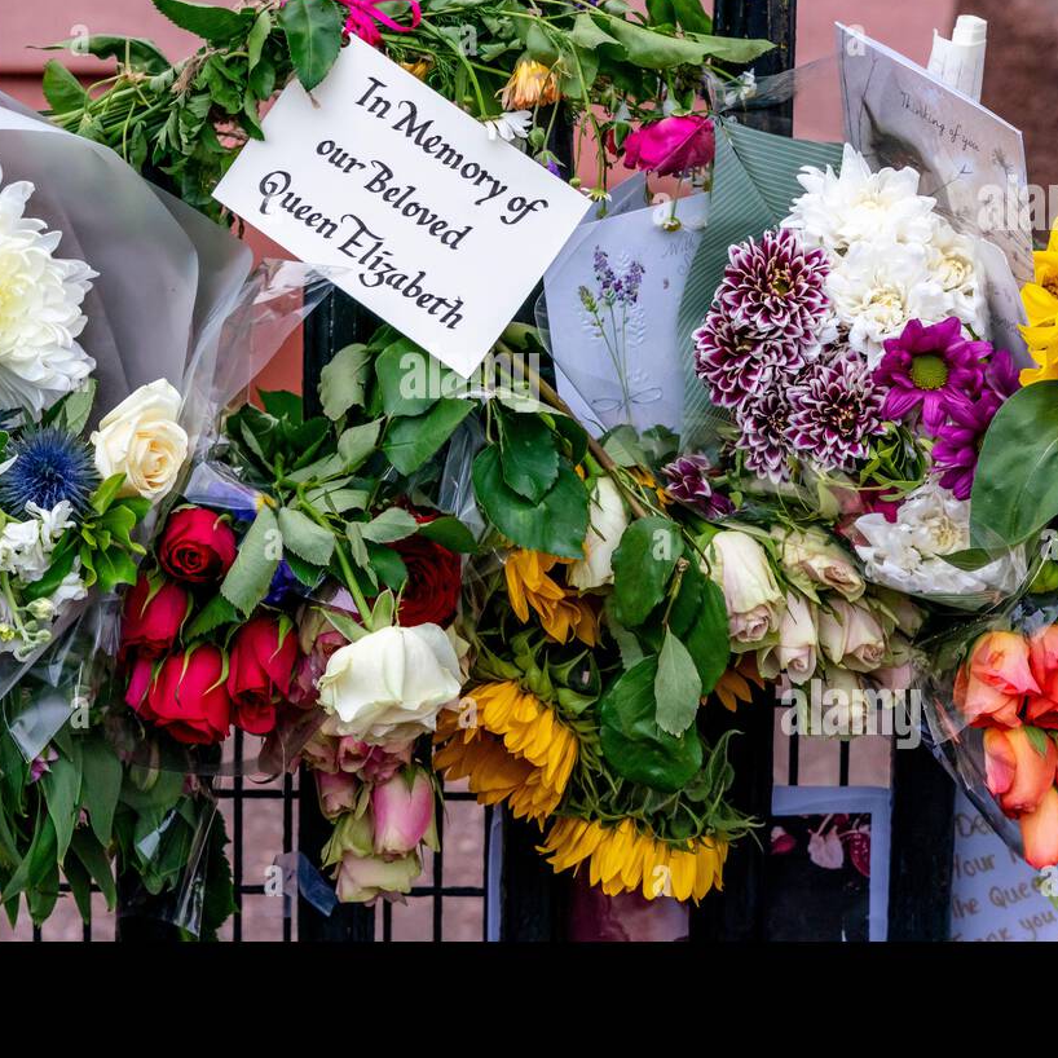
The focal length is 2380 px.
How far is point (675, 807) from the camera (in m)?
1.19
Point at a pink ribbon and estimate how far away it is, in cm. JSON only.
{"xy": [356, 3], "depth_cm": 113.3}
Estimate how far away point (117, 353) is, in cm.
112.9
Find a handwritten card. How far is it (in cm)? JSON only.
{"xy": [404, 205], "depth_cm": 114.1}
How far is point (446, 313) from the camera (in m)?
1.14
